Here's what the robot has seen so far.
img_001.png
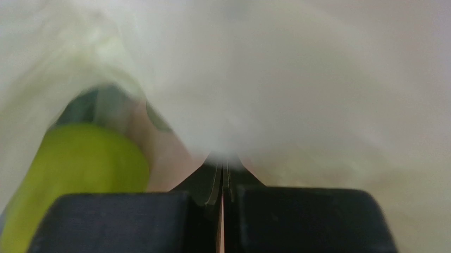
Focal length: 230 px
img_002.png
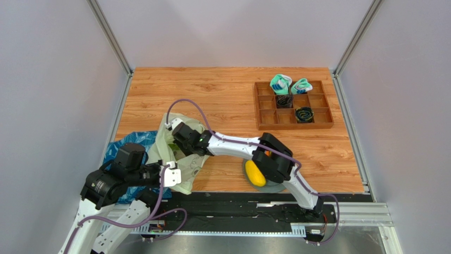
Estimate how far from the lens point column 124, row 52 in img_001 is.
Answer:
about 16.7 cm
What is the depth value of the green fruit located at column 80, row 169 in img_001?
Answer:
about 14.1 cm
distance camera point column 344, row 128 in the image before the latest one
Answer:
about 17.0 cm
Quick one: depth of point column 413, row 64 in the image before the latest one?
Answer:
about 16.1 cm
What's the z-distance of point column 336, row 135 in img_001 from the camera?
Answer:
about 17.0 cm
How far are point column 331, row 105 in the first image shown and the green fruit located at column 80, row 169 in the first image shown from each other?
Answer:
about 17.9 cm
